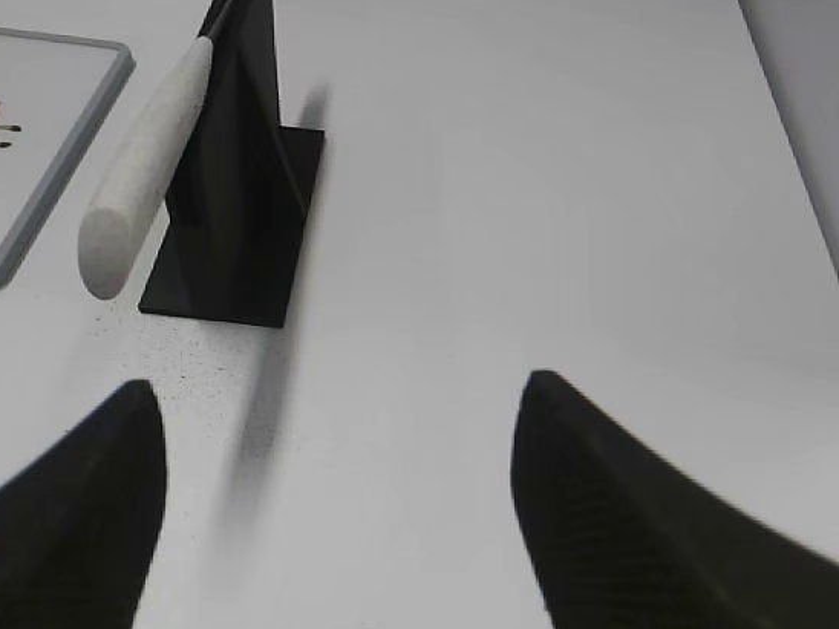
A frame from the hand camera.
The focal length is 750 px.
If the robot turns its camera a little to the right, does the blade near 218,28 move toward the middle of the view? no
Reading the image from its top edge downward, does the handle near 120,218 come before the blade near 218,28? no
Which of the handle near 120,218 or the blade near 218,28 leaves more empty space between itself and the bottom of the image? the blade
